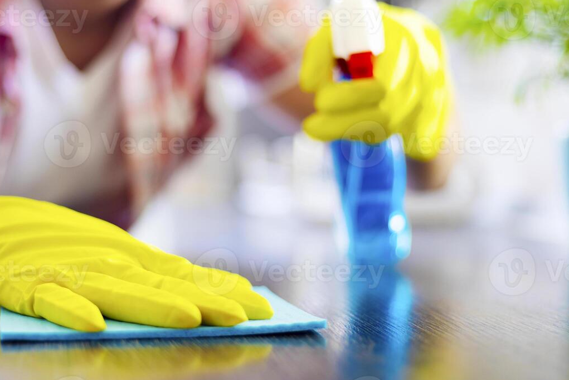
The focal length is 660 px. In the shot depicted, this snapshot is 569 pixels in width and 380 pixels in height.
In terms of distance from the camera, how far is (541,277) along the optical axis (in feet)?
2.50

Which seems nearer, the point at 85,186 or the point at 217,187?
the point at 85,186

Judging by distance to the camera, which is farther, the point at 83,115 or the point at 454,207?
the point at 454,207

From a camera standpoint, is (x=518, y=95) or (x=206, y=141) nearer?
(x=518, y=95)

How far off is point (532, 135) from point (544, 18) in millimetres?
1184

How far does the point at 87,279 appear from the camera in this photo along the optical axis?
483mm

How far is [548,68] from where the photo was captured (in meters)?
1.58

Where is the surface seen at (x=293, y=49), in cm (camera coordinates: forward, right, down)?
(137, 2, -29)

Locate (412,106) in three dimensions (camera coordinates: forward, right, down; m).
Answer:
(0.87, 0.17, -0.11)

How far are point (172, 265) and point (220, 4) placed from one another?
934 millimetres

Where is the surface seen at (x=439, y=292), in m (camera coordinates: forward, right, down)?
(0.65, 0.15, 0.10)

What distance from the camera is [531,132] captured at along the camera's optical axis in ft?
7.23

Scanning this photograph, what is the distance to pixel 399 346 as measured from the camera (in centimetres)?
43

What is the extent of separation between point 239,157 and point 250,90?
78 cm

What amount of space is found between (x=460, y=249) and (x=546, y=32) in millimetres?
387

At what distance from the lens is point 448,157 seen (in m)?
1.24

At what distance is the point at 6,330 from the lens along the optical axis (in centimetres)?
43

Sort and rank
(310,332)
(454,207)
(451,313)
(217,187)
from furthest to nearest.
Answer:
1. (217,187)
2. (454,207)
3. (451,313)
4. (310,332)

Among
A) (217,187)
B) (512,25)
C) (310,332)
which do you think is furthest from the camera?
(217,187)

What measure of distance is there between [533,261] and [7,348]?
0.70 meters

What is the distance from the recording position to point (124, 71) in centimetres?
120

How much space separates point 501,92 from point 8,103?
1760 mm

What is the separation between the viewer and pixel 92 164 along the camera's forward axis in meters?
1.27
